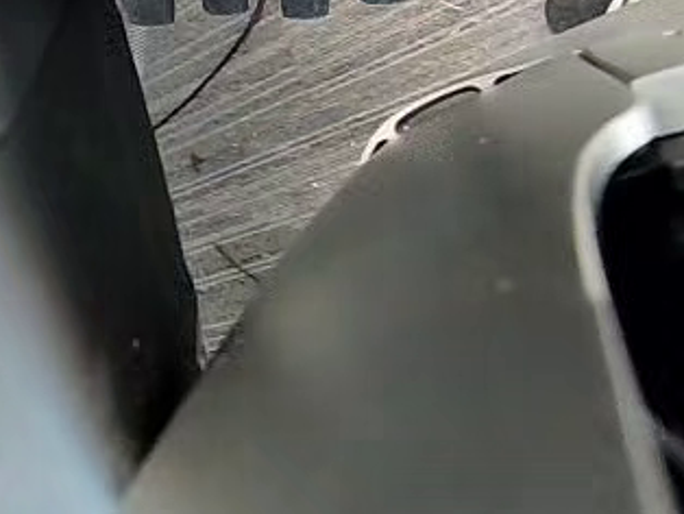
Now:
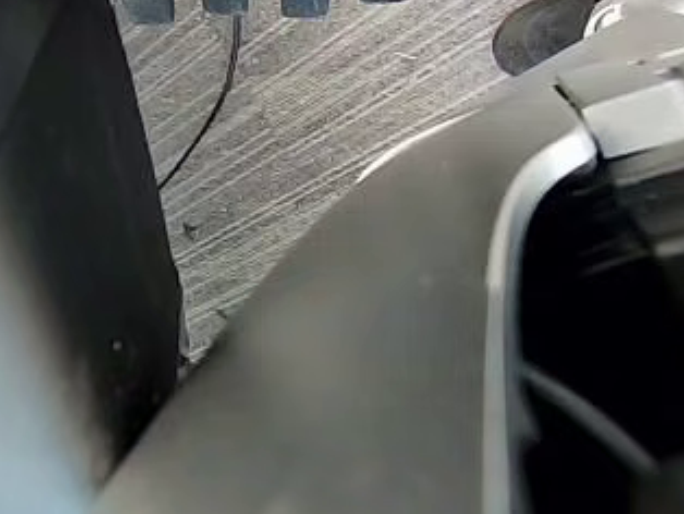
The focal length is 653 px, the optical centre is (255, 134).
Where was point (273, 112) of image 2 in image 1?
[301, 49]
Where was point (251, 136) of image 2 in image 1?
[274, 72]
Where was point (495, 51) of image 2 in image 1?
[546, 12]
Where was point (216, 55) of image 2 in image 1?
out of view
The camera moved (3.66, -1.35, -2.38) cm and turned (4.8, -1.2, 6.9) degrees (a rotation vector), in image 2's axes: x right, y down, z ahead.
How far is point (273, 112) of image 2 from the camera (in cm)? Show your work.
Same point in image 1: (301, 49)
Lens distortion: small
Corrected for the turn = (301, 49) rotated by (-4.8, 1.2, -6.9) degrees = (307, 98)
Parallax in x = 307 − 273 = 34 px
Pixels from centre = 307 − 255 = 52 px
Depth = (focal length × move right − pixels from centre × move ahead) / parallax = (653 × 3.66 − 52 × (-2.38)) / 34 = (2389.98 − (-123.76)) / 34 = 2513.74 / 34 = 73.9 cm
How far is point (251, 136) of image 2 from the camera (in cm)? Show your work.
Same point in image 1: (274, 72)
Lens distortion: small
Corrected for the turn = (274, 72) rotated by (-4.8, 1.2, -6.9) degrees = (283, 124)
Parallax in x = 283 − 251 = 32 px
Pixels from centre = 283 − 255 = 28 px
Depth = (focal length × move right − pixels from centre × move ahead) / parallax = (653 × 3.66 − 28 × (-2.38)) / 32 = (2389.98 − (-66.64)) / 32 = 2456.62 / 32 = 76.8 cm
